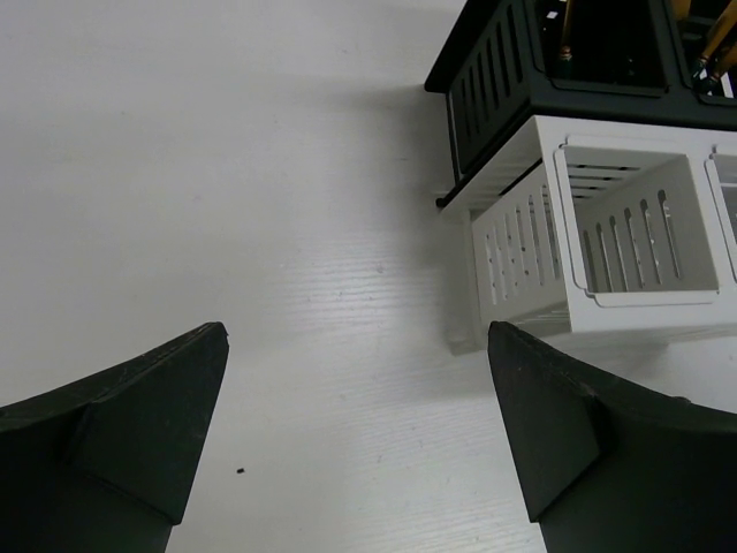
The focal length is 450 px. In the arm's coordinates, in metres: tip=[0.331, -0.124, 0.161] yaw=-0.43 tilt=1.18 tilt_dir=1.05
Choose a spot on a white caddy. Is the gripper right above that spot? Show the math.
White caddy: pixel (524, 242)
Going straight down, the gripper lands at: (311, 372)
Gap right in the image ≈ 0.106 m
Gap up in the image ≈ 0.064 m
Image right, in the arm's axes = (cos(yaw), sin(yaw)) = (cos(-0.43), sin(-0.43)) = (0.909, -0.417)
Image up, in the arm's axes = (-sin(yaw), cos(yaw)) = (0.417, 0.909)
Move = gap right × image right + gap up × image up = 0.106 × (0.909, -0.417) + 0.064 × (0.417, 0.909) = (0.123, 0.014) m
Goal = tip + move = (0.331, -0.124) + (0.123, 0.014) = (0.454, -0.110) m
Distance to move = √(0.123² + 0.014²) = 0.124 m
Lined up (within 0.02 m)? 0.124 ≥ 0.02, so no
